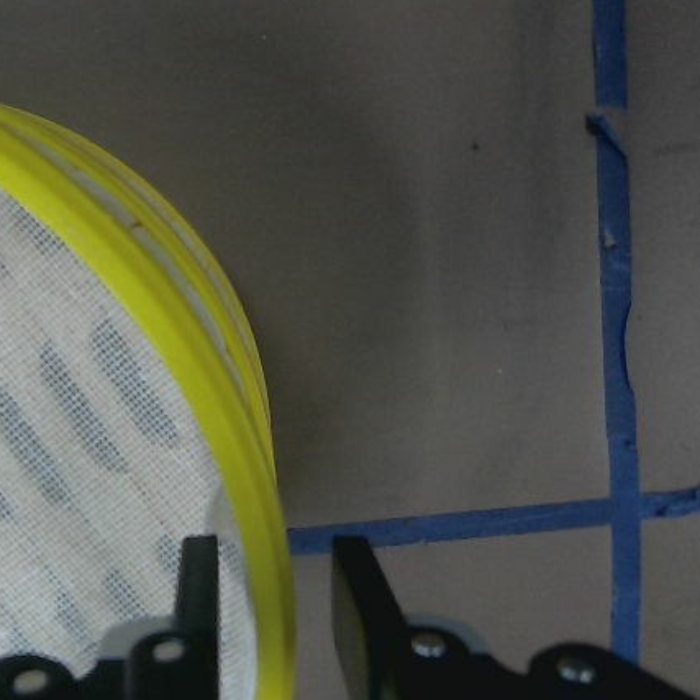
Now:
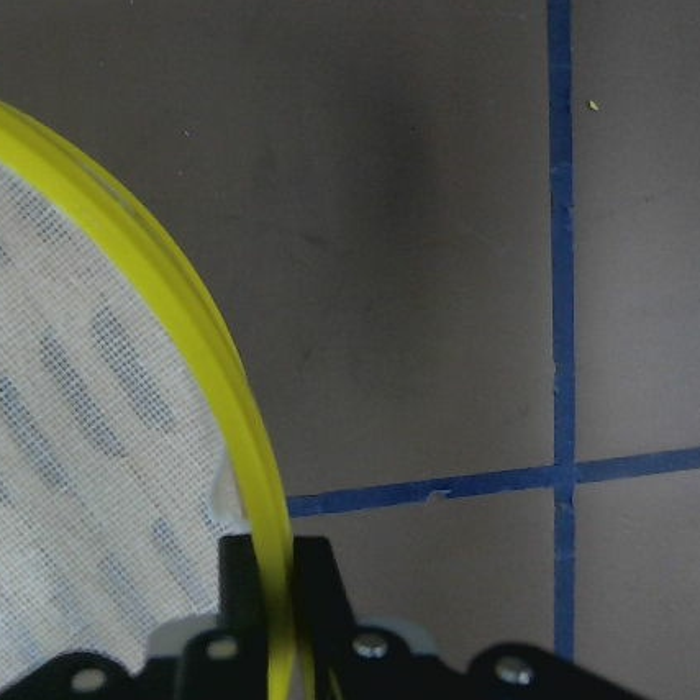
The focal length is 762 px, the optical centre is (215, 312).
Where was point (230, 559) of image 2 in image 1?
on the gripper
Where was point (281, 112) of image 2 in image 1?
out of view
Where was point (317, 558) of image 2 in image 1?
on the gripper
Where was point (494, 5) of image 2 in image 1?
out of view
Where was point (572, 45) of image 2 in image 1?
out of view
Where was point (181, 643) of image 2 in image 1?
on the gripper
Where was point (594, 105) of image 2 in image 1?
out of view
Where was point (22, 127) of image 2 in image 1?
moved
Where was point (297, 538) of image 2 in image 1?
on the gripper
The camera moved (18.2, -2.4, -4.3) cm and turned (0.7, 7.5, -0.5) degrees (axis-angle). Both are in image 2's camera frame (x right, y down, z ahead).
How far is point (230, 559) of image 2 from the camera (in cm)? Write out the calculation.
In image 1: it moves with the camera, so can't triangulate
Depth ≈ 14.6 cm
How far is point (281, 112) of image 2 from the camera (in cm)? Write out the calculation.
In image 1: out of view, so can't triangulate
Depth ≈ 29.8 cm
